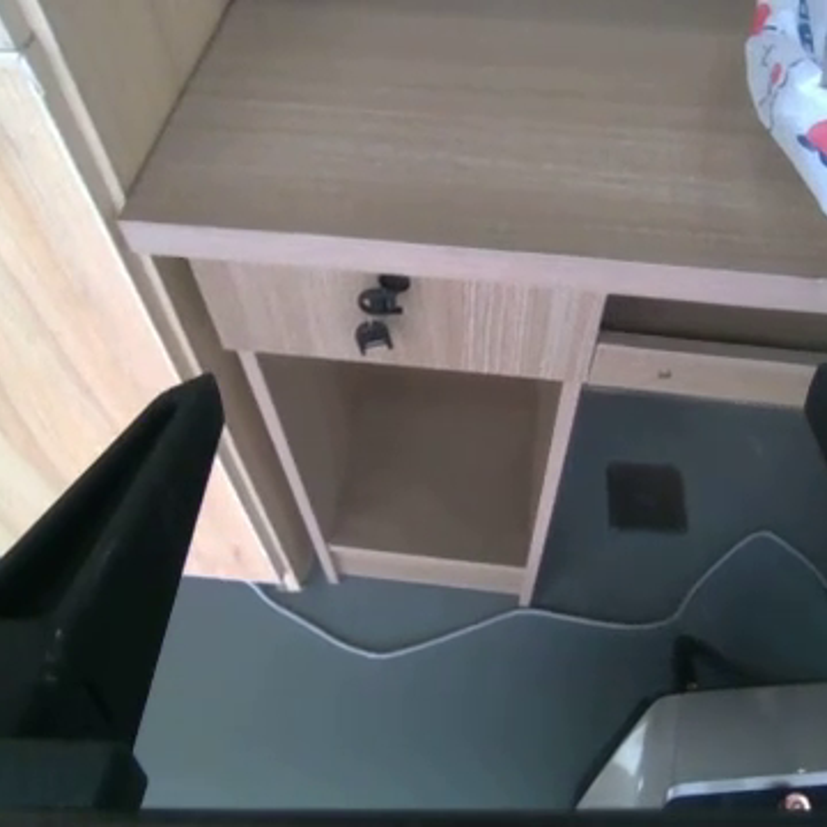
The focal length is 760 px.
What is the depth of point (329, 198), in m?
0.489
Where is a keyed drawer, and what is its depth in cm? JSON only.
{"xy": [449, 325], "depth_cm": 54.6}
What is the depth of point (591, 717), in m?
0.971
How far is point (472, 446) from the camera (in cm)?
103.3
